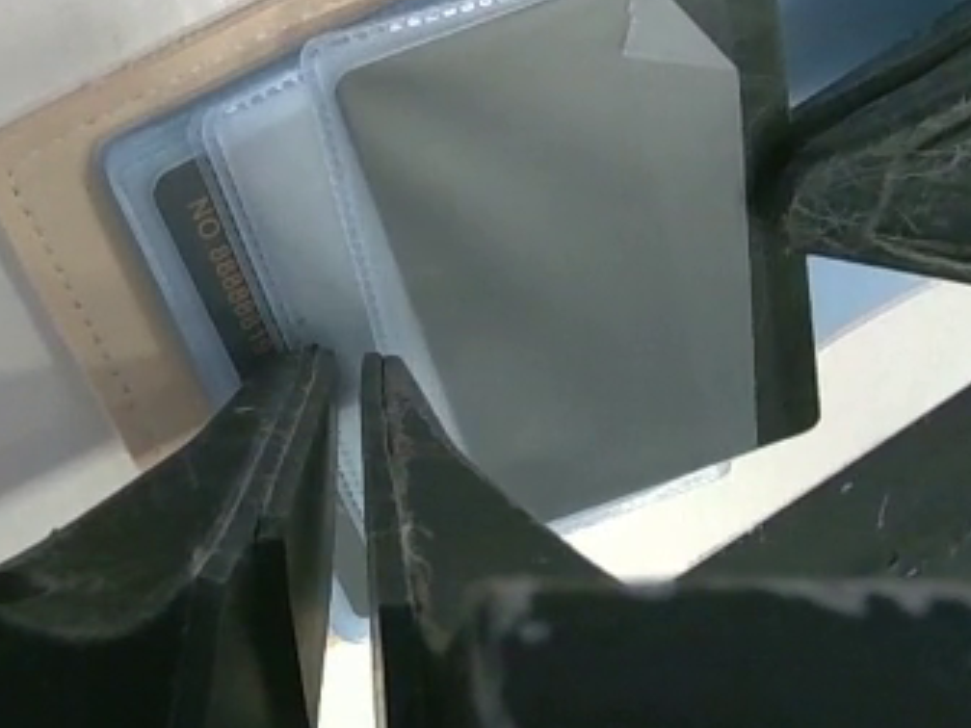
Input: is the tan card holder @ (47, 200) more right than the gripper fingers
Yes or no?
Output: no
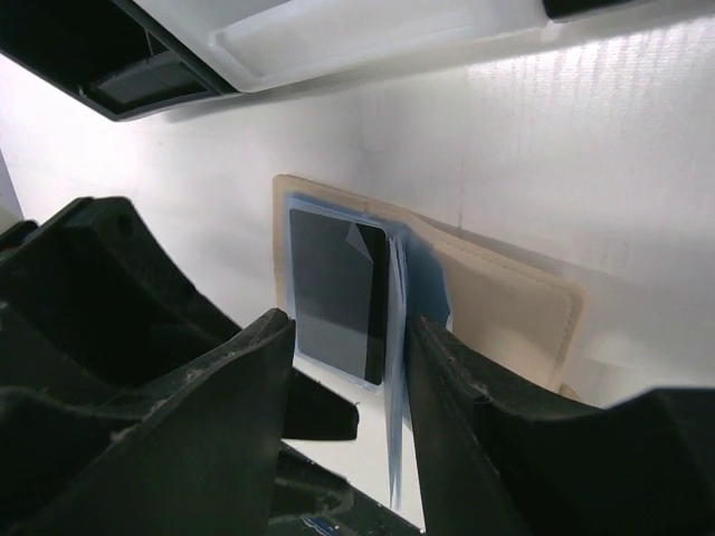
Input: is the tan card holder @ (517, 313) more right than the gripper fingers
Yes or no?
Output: yes
